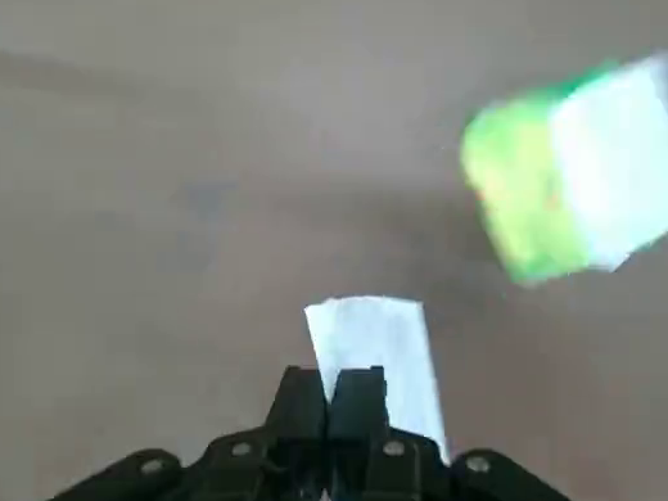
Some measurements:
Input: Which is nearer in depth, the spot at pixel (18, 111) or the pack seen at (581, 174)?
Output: pack seen at (581, 174)
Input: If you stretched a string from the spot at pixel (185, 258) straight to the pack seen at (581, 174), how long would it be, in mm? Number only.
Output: 326
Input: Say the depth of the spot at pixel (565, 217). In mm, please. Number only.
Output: 327
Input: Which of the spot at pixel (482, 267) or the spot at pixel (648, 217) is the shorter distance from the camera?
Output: spot at pixel (648, 217)
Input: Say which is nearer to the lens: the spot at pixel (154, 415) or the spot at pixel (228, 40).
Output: spot at pixel (228, 40)
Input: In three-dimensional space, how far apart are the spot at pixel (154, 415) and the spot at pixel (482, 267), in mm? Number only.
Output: 330
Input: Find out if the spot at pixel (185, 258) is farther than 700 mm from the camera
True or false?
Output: false
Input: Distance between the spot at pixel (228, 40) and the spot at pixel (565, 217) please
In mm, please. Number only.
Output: 298
